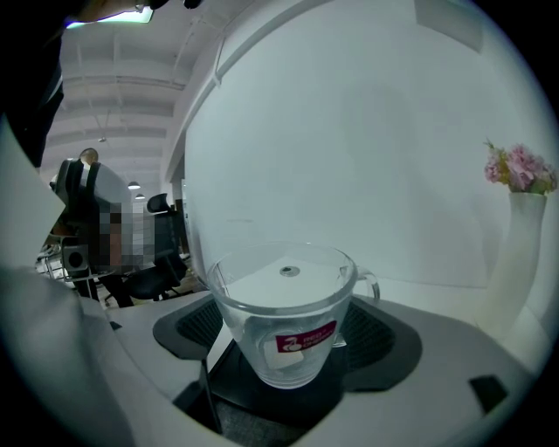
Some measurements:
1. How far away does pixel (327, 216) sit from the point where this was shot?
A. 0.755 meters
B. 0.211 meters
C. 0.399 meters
C. 0.399 meters
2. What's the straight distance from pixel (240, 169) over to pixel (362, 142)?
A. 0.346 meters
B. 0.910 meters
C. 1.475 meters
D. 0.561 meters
D. 0.561 meters
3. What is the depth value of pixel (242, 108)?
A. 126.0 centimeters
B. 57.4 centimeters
B. 57.4 centimeters
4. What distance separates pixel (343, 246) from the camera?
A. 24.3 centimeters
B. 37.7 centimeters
B. 37.7 centimeters
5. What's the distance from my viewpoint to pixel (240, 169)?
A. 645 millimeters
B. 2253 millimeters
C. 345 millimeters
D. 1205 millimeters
A. 645 millimeters
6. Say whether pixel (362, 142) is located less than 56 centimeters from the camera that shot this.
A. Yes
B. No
A. Yes
